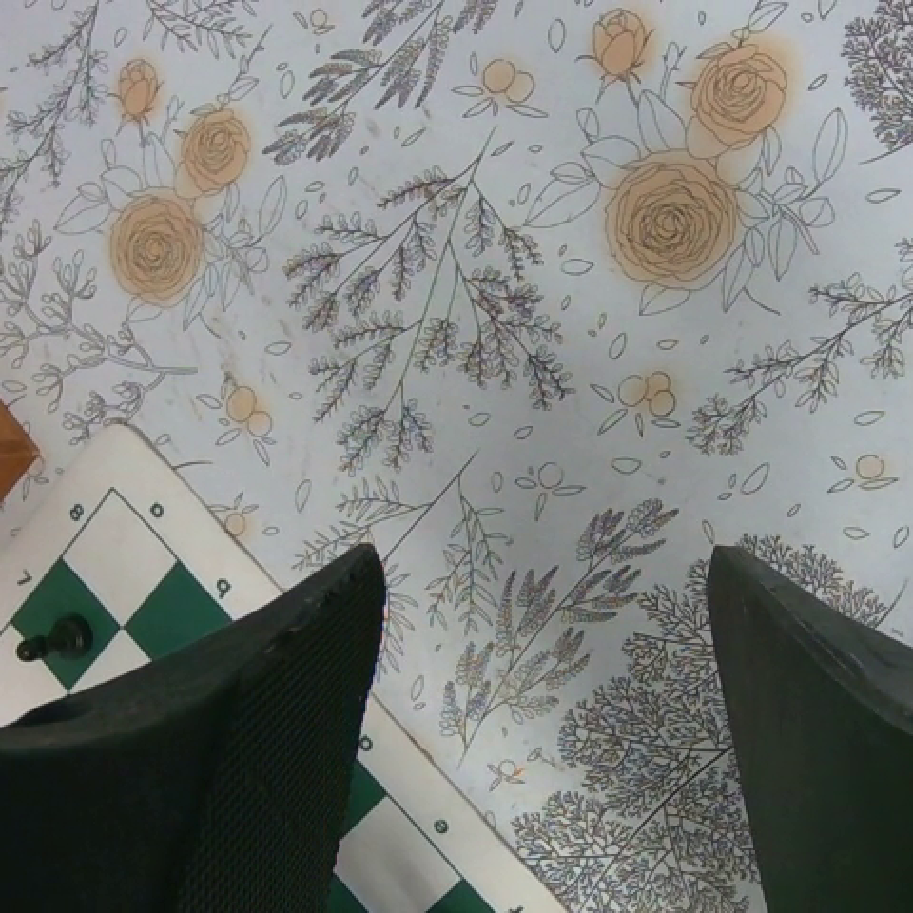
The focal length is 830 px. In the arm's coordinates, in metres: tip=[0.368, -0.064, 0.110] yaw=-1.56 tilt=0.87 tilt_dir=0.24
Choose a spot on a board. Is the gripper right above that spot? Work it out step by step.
Board: pixel (120, 556)
Where the gripper would land: (640, 514)
Offset right in the image ≈ -0.191 m
Offset up in the image ≈ -0.019 m
Image right, in the arm's axes = (cos(yaw), sin(yaw)) = (cos(-1.56), sin(-1.56)) = (0.011, -1.000)
Image up, in the arm's axes = (-sin(yaw), cos(yaw)) = (1.000, 0.011)
Move = offset right × image right + offset up × image up = -0.191 × (0.011, -1.000) + (-0.019) × (1.000, 0.011) = (-0.021, 0.191) m
Goal = tip + move = (0.368, -0.064) + (-0.021, 0.191) = (0.347, 0.127) m
Length of the move = √((-0.021)² + 0.191²) = 0.192 m
Lined up (within 0.02 m)? 0.192 ≥ 0.02, so no
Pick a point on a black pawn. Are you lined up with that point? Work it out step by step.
Black pawn: pixel (71, 636)
Where the gripper would land: (640, 514)
Offset right in the image ≈ -0.210 m
Offset up in the image ≈ -0.049 m
Image right, in the arm's axes = (cos(yaw), sin(yaw)) = (cos(-1.56), sin(-1.56)) = (0.011, -1.000)
Image up, in the arm's axes = (-sin(yaw), cos(yaw)) = (1.000, 0.011)
Move = offset right × image right + offset up × image up = -0.210 × (0.011, -1.000) + (-0.049) × (1.000, 0.011) = (-0.051, 0.209) m
Goal = tip + move = (0.368, -0.064) + (-0.051, 0.209) = (0.317, 0.145) m
Length of the move = √((-0.051)² + 0.209²) = 0.215 m
Lined up (within 0.02 m)? 0.215 ≥ 0.02, so no
